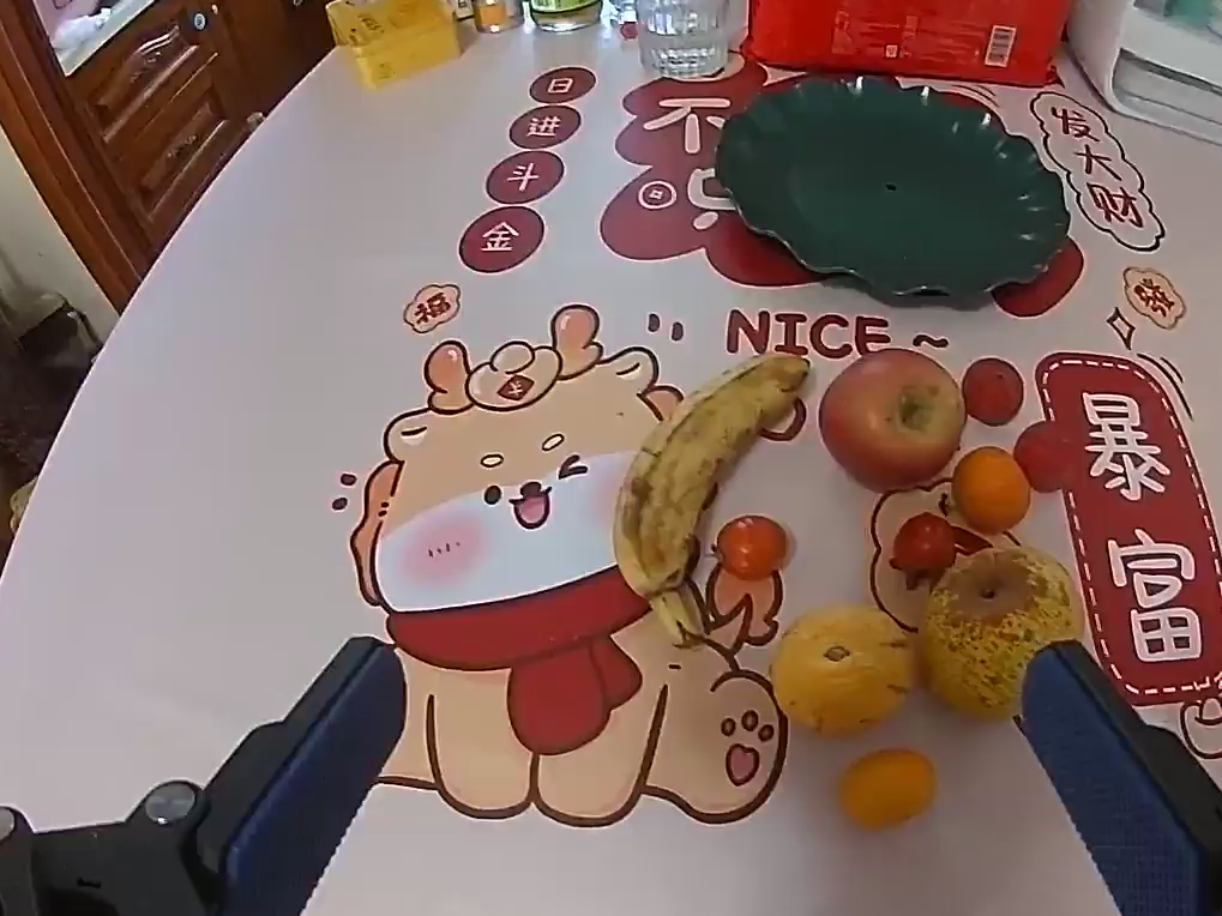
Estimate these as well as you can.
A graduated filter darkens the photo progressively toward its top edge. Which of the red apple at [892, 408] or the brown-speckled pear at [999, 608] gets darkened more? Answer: the red apple
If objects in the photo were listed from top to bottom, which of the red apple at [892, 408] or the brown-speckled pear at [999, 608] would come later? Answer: the brown-speckled pear
